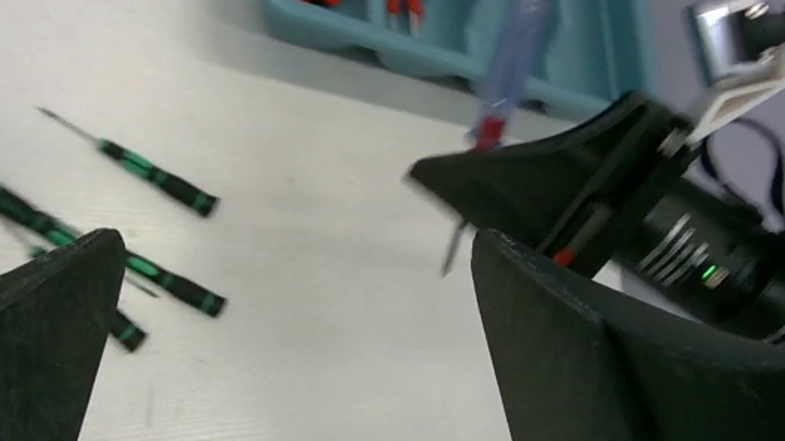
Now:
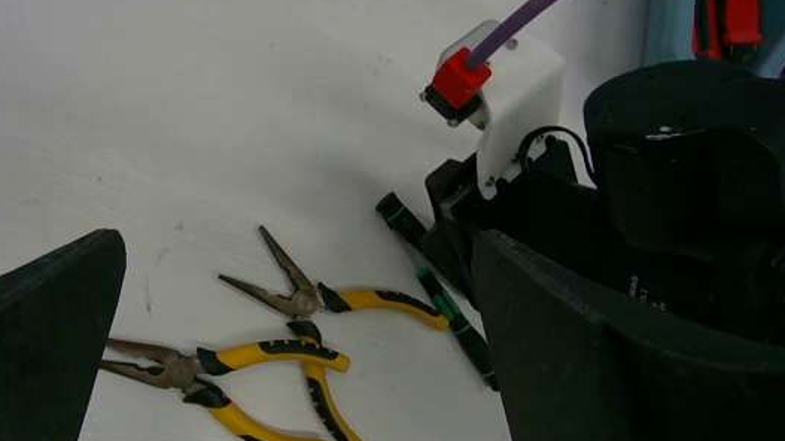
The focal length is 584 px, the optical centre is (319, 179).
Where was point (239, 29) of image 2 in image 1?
out of view
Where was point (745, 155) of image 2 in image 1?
moved
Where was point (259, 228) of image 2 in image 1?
out of view
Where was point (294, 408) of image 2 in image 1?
out of view
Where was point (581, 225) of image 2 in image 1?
moved
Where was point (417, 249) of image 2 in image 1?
[30, 226]
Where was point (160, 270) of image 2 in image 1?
out of view
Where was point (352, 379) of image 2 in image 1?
out of view
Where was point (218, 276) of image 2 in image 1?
out of view
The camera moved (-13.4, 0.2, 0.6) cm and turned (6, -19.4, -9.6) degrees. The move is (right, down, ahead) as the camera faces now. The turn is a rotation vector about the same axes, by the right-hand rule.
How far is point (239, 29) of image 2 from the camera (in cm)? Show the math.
Match in image 1: out of view, so can't triangulate
Depth ≈ 43.6 cm
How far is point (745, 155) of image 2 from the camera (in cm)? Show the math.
Match in image 1: it moved, so can't triangulate
Depth ≈ 17.9 cm
